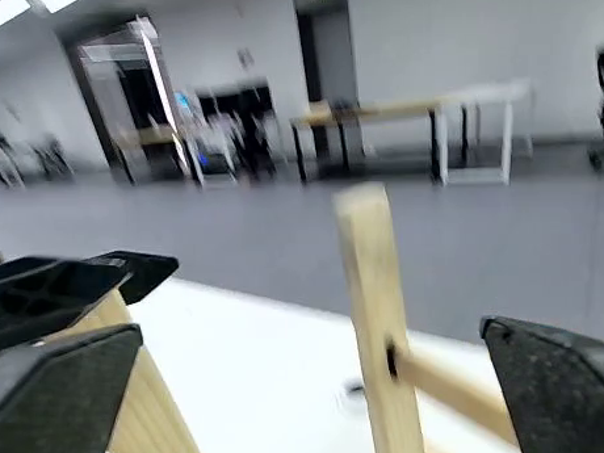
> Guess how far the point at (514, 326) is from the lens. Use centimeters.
Somewhere near 8.3 cm.
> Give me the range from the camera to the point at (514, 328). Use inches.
Close to 3.3 in.
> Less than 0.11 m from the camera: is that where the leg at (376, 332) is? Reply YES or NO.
NO
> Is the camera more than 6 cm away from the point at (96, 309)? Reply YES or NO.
YES
